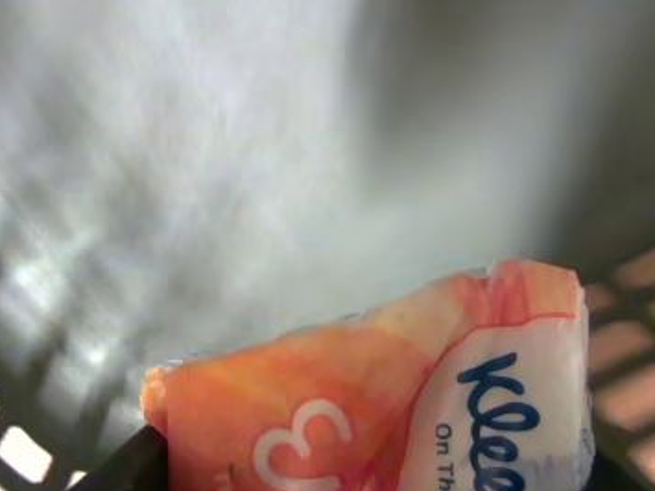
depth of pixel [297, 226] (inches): 8.5
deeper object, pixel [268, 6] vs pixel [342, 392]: pixel [268, 6]
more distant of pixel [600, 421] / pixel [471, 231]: pixel [471, 231]
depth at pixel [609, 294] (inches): 8.4
